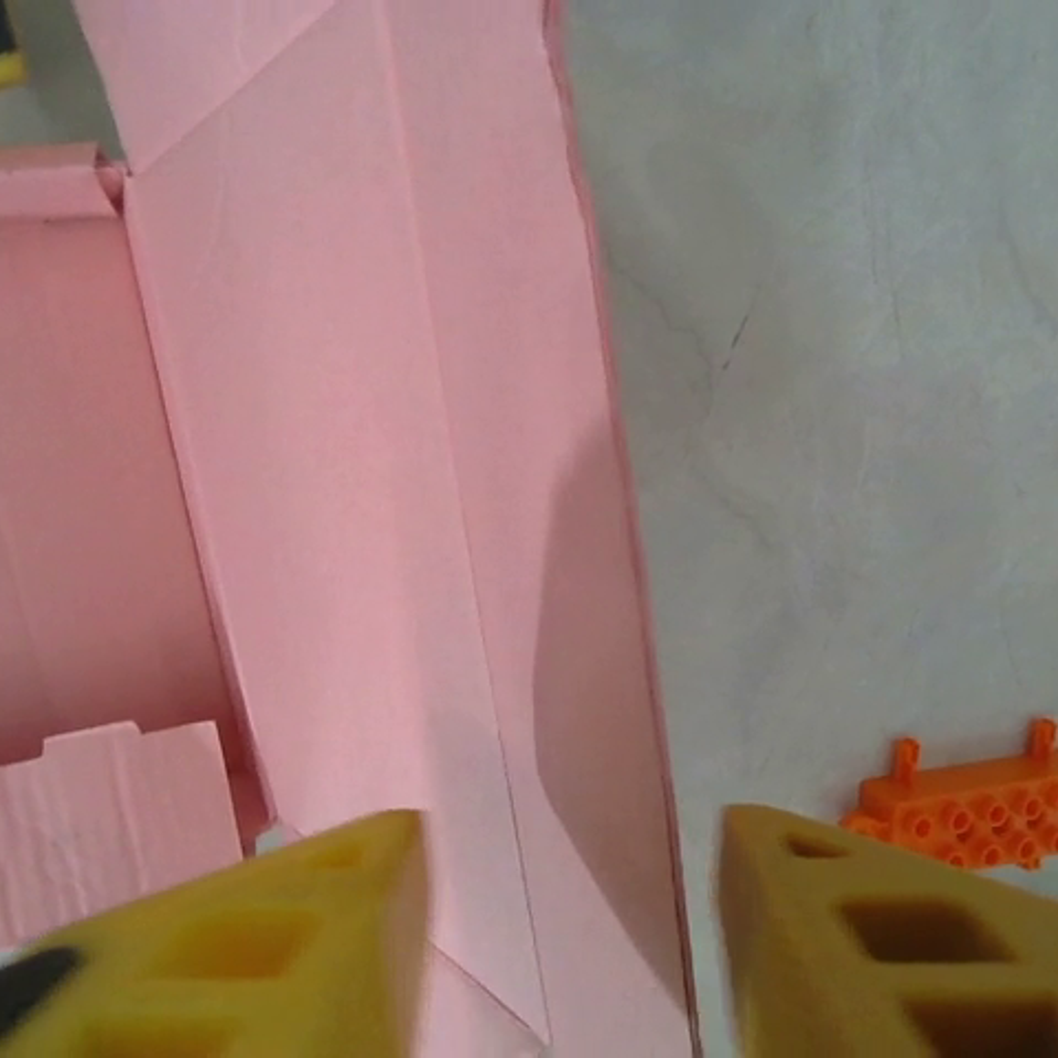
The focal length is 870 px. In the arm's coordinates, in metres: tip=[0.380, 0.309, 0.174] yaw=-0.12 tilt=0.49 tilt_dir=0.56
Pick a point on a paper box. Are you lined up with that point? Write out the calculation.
Paper box: pixel (120, 386)
Where the gripper would land: (350, 578)
Offset right in the picture ~ -0.053 m
Offset up in the picture ~ 0.052 m
Picture right, in the arm's axes = (cos(yaw), sin(yaw)) = (cos(-0.12), sin(-0.12)) = (0.993, -0.120)
Picture up, in the arm's axes = (-sin(yaw), cos(yaw)) = (0.120, 0.993)
Move = offset right * picture right + offset up * picture up = -0.053 * (0.993, -0.120) + 0.052 * (0.120, 0.993) = (-0.046, 0.058) m
Goal = tip + move = (0.380, 0.309) + (-0.046, 0.058) = (0.334, 0.367) m
Length of the move = sqrt((-0.046)**2 + 0.058**2) = 0.074 m
Lined up (within 0.02 m)? 0.074 >= 0.02, so no
